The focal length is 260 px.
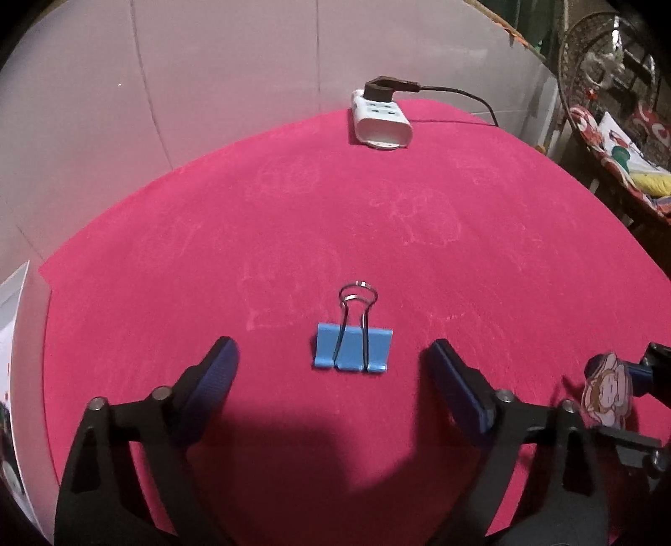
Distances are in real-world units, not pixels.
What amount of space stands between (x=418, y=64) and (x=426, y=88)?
0.146m

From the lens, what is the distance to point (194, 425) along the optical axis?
0.065m

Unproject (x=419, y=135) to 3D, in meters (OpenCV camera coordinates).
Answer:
(0.097, -0.155, 0.247)

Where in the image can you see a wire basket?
[608,105]

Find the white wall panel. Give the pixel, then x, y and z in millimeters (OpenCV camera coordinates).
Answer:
(210, 84), at (-118, -183, 179)

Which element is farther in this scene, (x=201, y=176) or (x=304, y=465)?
(x=201, y=176)

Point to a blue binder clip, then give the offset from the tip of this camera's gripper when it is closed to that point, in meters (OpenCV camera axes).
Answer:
(352, 351), offset (0.009, -0.003, -0.025)

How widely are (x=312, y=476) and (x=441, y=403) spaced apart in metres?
0.063

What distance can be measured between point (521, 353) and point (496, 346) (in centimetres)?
1.7

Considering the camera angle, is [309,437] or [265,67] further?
[265,67]

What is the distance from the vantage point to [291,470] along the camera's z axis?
0.266 feet

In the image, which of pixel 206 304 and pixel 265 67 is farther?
pixel 265 67

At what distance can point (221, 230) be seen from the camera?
6.22 inches

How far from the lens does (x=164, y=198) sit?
0.600 ft

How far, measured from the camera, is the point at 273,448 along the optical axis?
0.087 m

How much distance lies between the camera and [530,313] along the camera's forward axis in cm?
12.1

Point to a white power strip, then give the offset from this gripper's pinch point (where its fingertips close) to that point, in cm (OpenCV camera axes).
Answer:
(382, 120), offset (4.6, -17.7, 7.4)

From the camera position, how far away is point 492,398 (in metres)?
0.066

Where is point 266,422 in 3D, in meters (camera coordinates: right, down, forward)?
(-0.028, 0.062, 0.093)

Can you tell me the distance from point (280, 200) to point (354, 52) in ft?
0.811

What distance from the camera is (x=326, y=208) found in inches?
6.67
